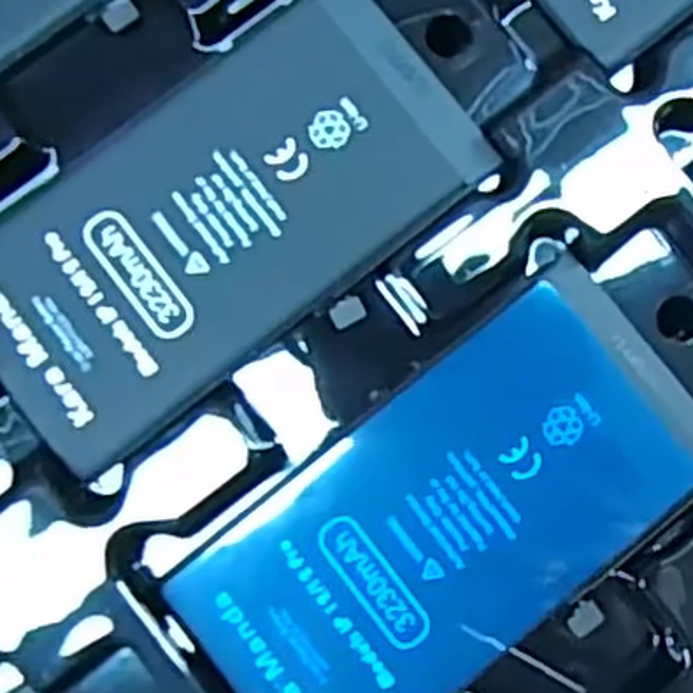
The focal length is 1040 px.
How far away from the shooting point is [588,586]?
0.554ft

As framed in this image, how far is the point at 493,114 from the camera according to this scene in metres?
0.172

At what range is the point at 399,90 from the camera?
170 mm

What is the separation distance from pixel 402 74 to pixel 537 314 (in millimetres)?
46

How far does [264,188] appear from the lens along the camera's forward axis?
0.560 feet

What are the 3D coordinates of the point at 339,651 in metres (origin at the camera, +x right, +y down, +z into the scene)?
(-0.001, 0.048, 0.169)

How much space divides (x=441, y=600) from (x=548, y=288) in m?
0.053

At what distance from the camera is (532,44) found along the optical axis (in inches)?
6.79

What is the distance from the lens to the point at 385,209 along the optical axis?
0.558ft

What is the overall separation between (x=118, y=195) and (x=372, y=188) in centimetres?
4.2

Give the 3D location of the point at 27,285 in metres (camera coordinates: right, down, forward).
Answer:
(-0.051, -0.010, 0.172)

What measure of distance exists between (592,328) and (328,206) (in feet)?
0.158

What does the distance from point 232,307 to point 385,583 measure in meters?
0.050

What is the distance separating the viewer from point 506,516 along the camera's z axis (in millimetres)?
168

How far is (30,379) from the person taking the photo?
0.171 metres

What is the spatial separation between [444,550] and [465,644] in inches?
0.59

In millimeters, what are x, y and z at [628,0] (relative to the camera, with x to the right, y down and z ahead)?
(48, -59, 169)

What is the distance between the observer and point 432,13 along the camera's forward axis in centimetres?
17.6
